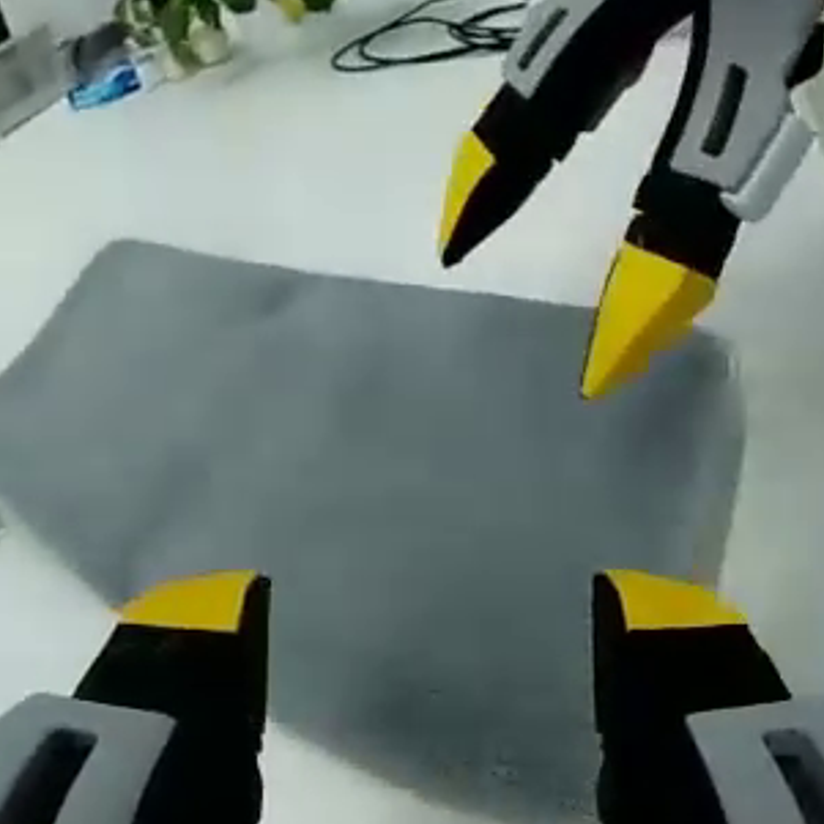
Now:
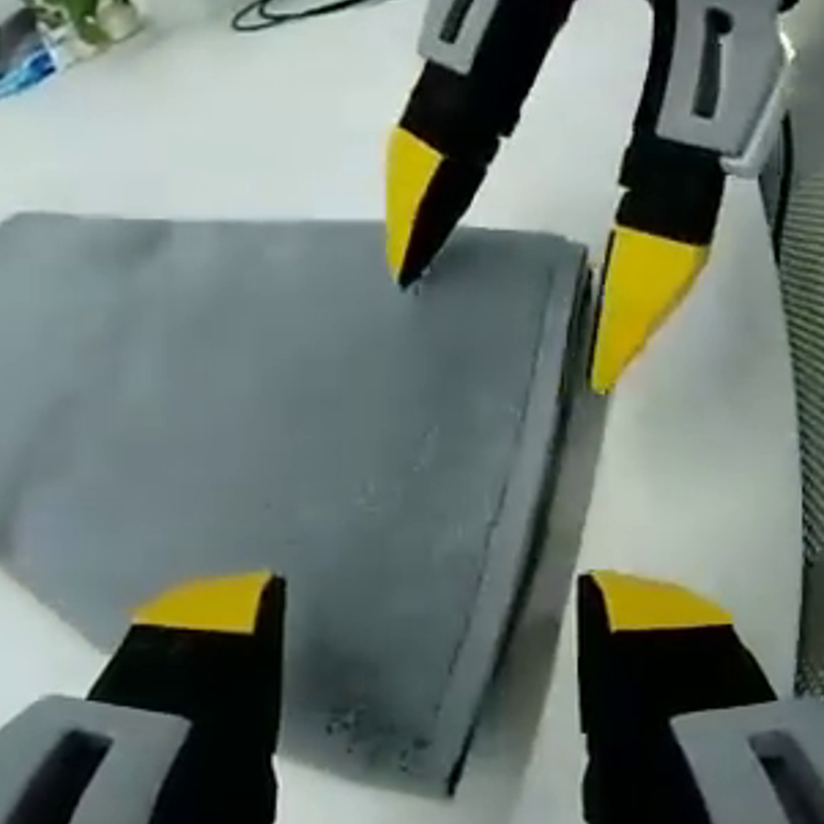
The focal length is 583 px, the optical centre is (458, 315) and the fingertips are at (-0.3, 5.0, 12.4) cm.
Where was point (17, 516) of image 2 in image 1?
[135, 557]
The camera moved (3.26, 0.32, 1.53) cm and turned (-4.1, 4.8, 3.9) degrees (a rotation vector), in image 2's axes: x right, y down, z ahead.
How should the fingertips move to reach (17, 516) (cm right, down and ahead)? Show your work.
In image 1: (135, 557)
Lens distortion: too large to triangulate
Depth ~ 16.6 cm
Right of the camera ~ -16.9 cm
Down from the camera ~ 7.7 cm
From the fingertips = (right, down, depth) - fingertips = (-16.9, 7.7, 16.6) - (-0.3, 5.0, 12.4) = (-16.6, 2.7, 4.2) cm
Between the fingers? no
